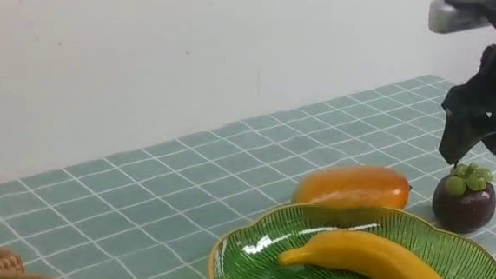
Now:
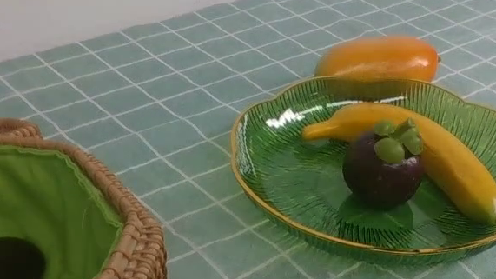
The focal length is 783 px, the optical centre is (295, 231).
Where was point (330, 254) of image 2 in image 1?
out of view
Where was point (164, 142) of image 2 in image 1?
[143, 267]
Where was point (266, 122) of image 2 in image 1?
[243, 249]
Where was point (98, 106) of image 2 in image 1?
[79, 231]
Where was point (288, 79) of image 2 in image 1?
[266, 204]
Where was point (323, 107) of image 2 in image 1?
[299, 233]
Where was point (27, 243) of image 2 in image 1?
out of view
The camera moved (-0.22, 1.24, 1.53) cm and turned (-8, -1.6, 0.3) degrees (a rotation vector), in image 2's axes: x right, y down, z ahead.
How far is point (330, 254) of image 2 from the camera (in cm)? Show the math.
Same point in image 1: out of view, so can't triangulate
Depth by eye ≈ 57.5 cm
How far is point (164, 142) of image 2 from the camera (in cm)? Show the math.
Same point in image 1: (143, 267)
Lens distortion: small
Without the rotation = (143, 267) rotated by (8, 1.6, -0.3) degrees = (165, 158)
Parallax in y = 158 - 142 = 16 px
Pixels from centre = 158 - 231 = -73 px
Depth = (focal length * move down - pixels from centre * move ahead) / parallax = (783 * 1.24 - (-73) * 1.53) / 16 = (970.92 - (-111.69)) / 16 = 1082.61 / 16 = 67.7 cm
